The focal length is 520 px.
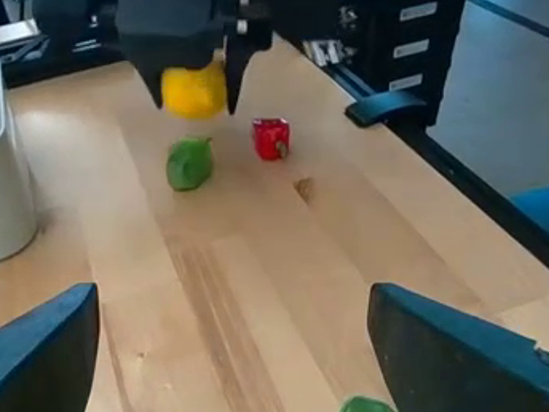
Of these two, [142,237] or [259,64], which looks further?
[259,64]

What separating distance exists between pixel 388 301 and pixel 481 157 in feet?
5.17

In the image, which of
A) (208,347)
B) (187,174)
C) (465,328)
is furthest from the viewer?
(187,174)

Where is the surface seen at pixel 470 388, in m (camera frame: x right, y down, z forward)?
(0.028, 0.027, 0.080)

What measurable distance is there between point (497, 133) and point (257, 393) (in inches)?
62.89

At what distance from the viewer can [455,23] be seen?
24.90 inches

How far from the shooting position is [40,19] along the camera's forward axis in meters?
0.30

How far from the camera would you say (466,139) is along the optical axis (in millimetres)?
1637

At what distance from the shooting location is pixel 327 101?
43.2cm

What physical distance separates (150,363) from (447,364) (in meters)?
0.19

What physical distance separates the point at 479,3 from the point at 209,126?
233.5 centimetres

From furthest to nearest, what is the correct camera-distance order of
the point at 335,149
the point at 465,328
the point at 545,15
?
the point at 545,15 > the point at 335,149 > the point at 465,328

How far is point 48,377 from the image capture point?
0.07m

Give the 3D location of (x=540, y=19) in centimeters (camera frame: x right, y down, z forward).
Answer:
(102.8, -72.9, 225.0)

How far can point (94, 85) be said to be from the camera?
46.7 cm

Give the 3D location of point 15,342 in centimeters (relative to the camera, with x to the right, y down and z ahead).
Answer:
(-3.8, 2.0, 7.0)

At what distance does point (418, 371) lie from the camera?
0.305ft

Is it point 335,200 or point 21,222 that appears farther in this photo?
point 335,200

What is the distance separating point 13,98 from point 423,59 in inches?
18.04

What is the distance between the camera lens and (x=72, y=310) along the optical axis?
0.08m

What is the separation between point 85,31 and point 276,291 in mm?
197

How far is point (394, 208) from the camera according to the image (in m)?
0.33
